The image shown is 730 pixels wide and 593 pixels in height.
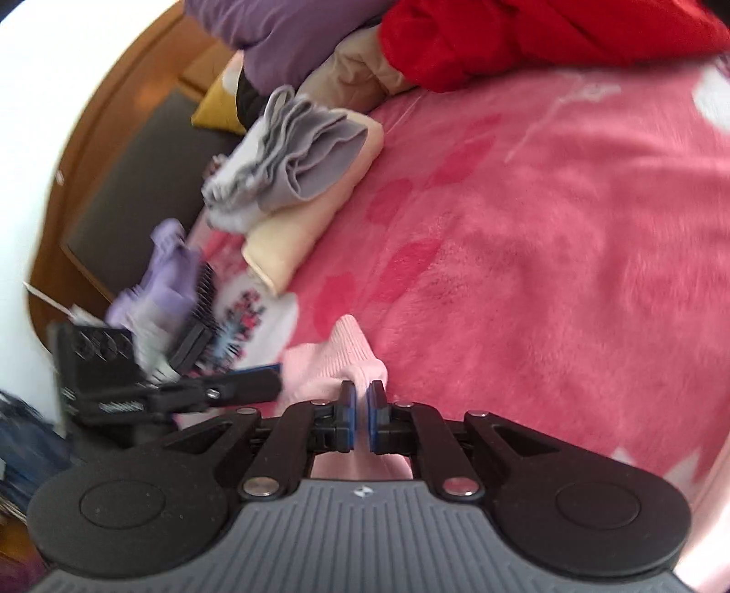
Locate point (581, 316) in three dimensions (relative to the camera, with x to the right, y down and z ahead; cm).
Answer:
(9.5, 0.4, 12.3)

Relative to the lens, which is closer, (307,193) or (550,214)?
(550,214)

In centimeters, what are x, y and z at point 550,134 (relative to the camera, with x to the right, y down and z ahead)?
(12.5, -11.3, 17.5)

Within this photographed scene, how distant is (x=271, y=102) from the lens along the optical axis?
0.248 meters

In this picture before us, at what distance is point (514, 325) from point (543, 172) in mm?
98

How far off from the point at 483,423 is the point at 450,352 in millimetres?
85

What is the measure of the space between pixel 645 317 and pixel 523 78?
24.1 cm

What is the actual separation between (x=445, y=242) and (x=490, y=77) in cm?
20.8

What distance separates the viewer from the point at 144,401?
0.551 feet

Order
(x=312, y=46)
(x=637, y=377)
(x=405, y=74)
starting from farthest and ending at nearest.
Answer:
(x=312, y=46) → (x=405, y=74) → (x=637, y=377)

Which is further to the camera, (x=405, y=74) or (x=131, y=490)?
(x=405, y=74)

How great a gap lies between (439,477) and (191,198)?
85.6 centimetres

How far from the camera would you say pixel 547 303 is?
0.450ft

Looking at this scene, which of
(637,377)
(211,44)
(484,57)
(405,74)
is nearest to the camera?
(637,377)

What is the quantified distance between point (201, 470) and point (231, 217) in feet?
1.173

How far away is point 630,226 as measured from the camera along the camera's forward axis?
0.118 metres

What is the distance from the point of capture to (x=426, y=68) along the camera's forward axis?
264 mm

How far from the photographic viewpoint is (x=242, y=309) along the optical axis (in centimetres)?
35.3

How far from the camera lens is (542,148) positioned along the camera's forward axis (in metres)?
0.175

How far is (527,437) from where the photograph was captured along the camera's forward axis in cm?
7.2

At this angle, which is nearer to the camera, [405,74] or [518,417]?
[518,417]

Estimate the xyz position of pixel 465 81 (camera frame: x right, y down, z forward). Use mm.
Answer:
(104, -222, 268)

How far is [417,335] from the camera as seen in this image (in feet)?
0.598
